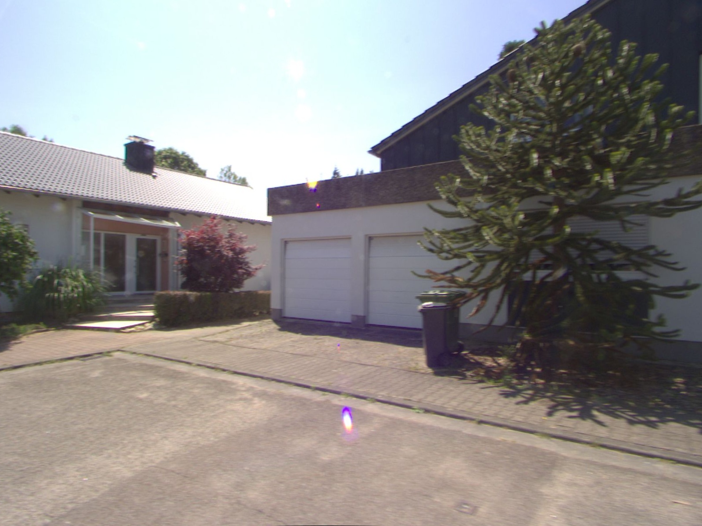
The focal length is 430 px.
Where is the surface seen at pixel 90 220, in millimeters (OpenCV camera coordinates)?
(-8443, -1324, 13454)

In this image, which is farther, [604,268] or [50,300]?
[50,300]

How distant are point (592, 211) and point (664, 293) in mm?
1378

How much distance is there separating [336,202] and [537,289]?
5.29 metres

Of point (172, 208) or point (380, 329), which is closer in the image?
point (380, 329)

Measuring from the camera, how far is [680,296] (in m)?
6.33

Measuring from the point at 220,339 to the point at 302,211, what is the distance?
395cm

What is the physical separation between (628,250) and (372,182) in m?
5.29

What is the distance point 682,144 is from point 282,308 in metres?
9.10

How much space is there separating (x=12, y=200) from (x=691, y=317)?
1585cm

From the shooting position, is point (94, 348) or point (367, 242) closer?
point (94, 348)

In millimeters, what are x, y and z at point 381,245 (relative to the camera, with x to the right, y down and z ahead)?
(702, -406, 10417)

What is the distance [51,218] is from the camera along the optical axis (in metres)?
12.5

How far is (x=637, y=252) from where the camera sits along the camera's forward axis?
22.2ft

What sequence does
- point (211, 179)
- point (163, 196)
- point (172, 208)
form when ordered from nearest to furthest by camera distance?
point (172, 208), point (163, 196), point (211, 179)

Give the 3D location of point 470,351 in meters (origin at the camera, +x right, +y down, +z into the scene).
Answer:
(2.12, 1.53, 7.85)

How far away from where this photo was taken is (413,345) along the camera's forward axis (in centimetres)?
863

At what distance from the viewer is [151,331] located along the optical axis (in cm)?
1065

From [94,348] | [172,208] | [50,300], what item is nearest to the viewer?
[94,348]

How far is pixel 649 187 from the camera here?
22.4 feet

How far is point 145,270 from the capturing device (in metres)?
15.2

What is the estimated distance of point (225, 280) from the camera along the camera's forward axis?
14309 millimetres

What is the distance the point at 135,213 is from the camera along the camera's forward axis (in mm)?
14506
